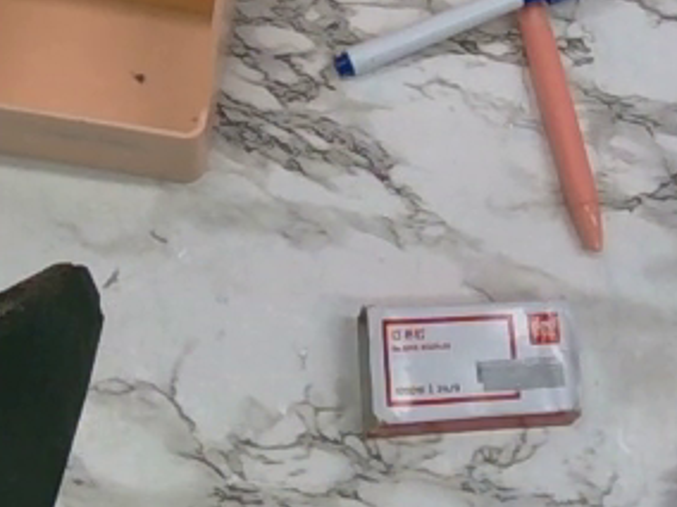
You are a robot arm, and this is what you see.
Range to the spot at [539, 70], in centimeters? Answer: 36.3 centimetres
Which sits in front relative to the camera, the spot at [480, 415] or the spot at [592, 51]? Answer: The spot at [480, 415]
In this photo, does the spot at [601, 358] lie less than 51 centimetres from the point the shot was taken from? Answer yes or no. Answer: Yes
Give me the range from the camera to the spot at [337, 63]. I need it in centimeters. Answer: 35.7 centimetres
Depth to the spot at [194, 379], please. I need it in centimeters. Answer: 33.1 centimetres
